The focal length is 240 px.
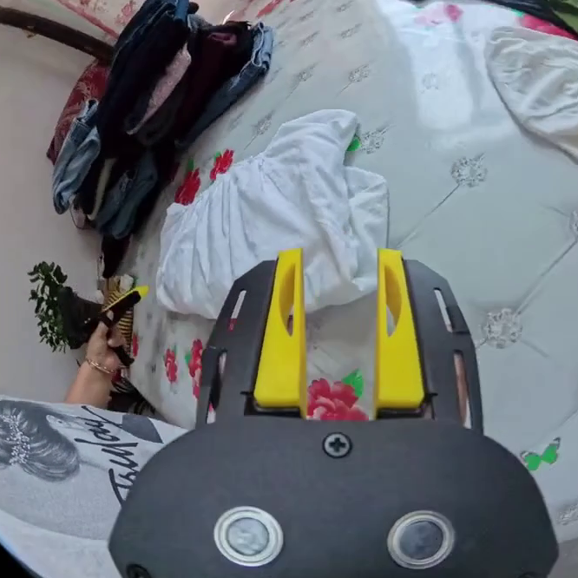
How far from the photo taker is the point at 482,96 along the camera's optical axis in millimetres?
149

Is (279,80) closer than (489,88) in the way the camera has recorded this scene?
No

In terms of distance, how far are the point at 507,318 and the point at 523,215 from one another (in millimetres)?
91

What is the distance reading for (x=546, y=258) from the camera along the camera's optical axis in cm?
12.5

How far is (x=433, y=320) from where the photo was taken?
7.3 cm

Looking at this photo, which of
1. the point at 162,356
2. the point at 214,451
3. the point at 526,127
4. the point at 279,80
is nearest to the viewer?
the point at 214,451

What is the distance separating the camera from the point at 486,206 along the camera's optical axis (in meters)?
0.16

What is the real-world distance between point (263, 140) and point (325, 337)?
0.34m

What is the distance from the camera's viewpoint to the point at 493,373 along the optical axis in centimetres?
15.1

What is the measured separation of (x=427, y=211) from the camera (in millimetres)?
196

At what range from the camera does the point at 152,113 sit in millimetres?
467

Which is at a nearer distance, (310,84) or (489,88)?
(489,88)

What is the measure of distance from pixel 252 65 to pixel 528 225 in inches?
22.20

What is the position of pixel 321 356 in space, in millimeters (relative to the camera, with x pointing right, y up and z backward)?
(34, -73, -261)

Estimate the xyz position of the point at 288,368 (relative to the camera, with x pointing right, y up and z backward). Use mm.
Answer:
(-1, -23, -71)

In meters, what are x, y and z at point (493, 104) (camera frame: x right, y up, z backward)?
(0.204, 0.186, -0.143)

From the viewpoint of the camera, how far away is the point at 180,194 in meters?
0.58

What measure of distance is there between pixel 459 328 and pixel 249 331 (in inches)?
2.79

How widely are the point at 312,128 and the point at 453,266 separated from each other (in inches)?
8.67

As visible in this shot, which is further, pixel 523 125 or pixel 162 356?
pixel 162 356

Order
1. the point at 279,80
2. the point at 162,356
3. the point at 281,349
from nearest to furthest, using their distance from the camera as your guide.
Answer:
the point at 281,349 < the point at 279,80 < the point at 162,356

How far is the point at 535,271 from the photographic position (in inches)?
5.18
